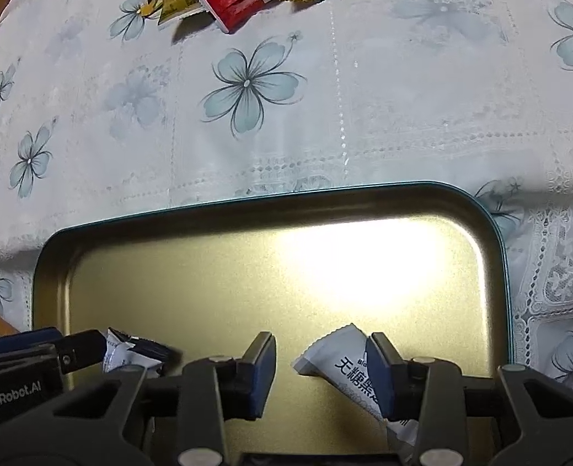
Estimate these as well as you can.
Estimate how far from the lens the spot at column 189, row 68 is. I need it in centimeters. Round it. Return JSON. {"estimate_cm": 31}
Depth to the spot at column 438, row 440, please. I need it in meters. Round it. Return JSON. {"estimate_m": 0.06}
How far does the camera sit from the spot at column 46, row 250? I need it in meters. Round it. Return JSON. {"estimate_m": 0.27}
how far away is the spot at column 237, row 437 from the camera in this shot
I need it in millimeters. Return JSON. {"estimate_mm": 232}
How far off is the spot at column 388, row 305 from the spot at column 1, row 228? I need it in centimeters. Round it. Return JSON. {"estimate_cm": 39}
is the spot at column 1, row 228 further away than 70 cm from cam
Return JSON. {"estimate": false}
